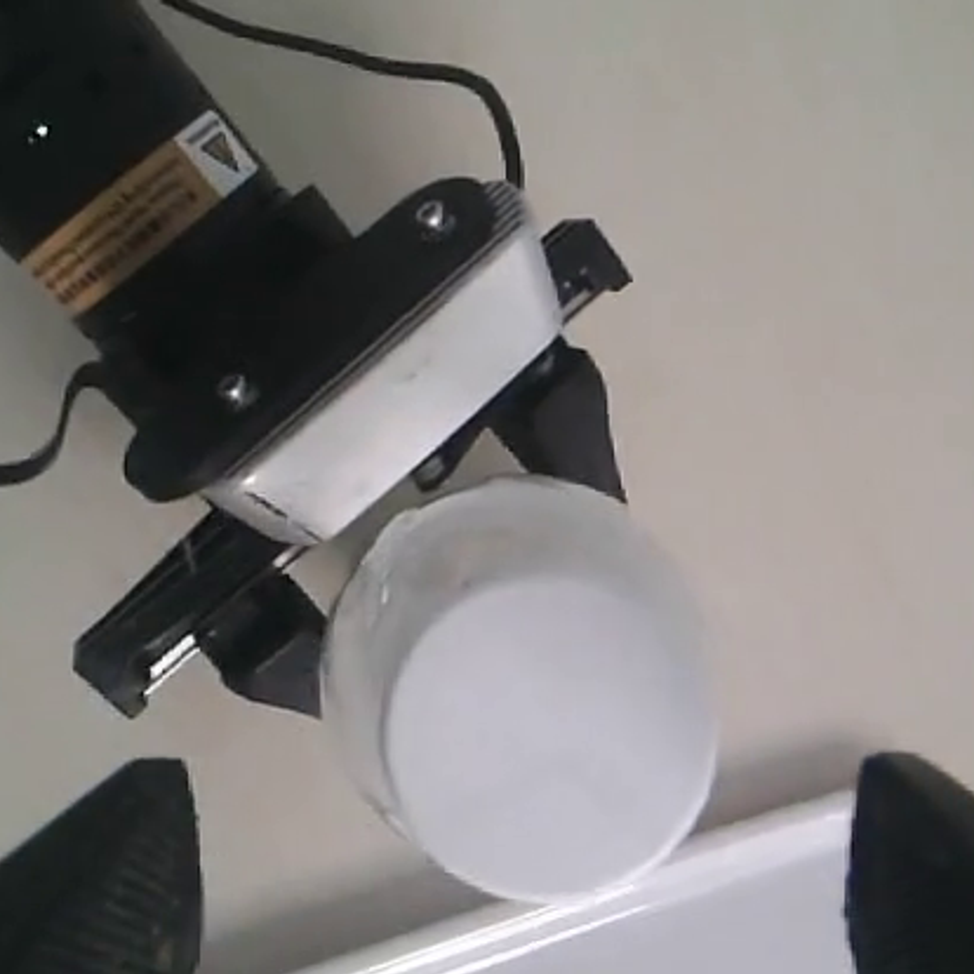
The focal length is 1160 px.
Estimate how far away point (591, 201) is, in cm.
38.9
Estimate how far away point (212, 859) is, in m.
0.337
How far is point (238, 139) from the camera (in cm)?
26.2
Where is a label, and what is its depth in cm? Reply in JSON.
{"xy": [172, 189], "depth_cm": 24.5}
